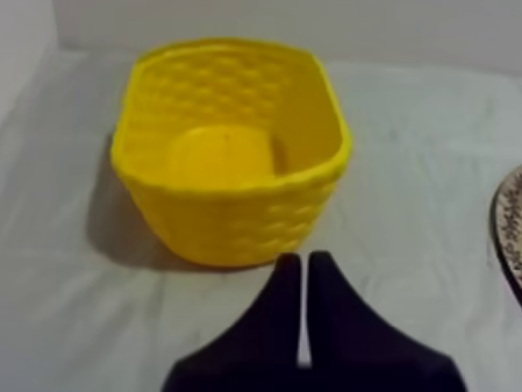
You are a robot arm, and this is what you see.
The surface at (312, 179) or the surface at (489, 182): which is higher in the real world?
The one that's higher is the surface at (312, 179).
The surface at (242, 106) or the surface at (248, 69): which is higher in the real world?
The one that's higher is the surface at (248, 69).
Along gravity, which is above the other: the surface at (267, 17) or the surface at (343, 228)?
The one that's higher is the surface at (267, 17).
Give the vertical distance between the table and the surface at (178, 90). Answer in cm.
Relative to the table, the height of the surface at (178, 90) is 6.0 cm.
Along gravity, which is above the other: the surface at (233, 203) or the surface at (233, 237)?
The one that's higher is the surface at (233, 203).
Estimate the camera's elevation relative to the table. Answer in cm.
The camera is 33.1 cm above the table.
